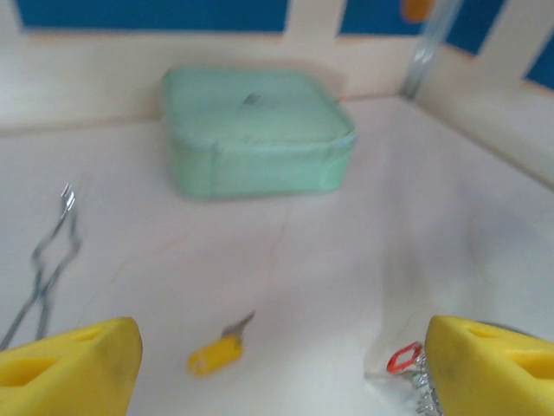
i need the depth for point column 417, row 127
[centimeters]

Approx. 71.2cm

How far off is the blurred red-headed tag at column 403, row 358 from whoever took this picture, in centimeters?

Approx. 31.8cm

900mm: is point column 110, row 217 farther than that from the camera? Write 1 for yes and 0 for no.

0

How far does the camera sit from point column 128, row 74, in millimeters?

Approx. 554mm

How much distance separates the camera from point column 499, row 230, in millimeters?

Approx. 488mm

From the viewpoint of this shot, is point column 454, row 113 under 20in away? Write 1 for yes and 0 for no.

0

